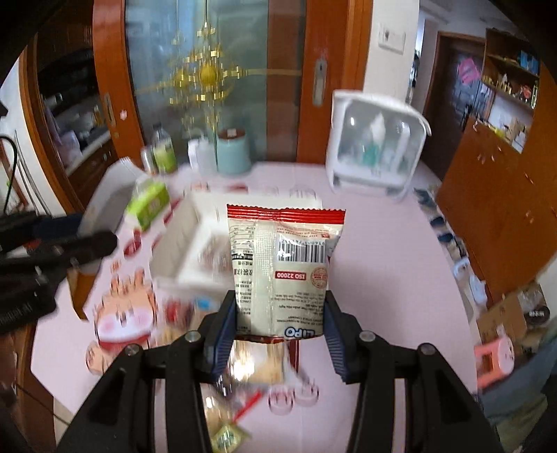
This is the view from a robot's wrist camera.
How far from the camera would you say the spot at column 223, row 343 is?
8.0 cm.
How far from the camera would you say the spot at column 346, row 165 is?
52.5 cm.
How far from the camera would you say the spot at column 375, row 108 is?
43.5 cm.
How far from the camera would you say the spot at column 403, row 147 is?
46.0 cm.
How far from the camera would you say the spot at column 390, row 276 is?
43.0 cm.
